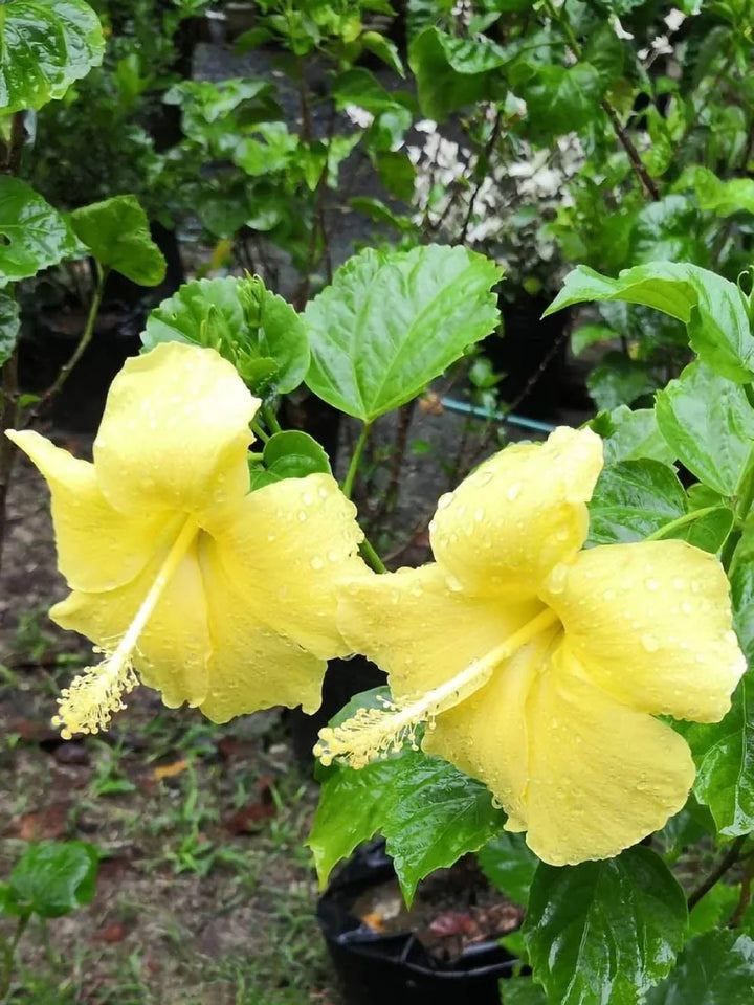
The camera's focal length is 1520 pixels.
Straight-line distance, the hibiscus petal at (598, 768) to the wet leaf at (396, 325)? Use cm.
Approx. 21.6 centimeters.
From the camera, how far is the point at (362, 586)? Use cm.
Approx. 46.1 centimeters.
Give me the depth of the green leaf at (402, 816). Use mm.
Approx. 544 millimeters.
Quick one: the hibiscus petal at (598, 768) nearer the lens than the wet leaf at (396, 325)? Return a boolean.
True
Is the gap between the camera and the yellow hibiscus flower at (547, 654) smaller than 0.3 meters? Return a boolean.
False
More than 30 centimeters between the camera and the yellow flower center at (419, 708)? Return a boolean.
True
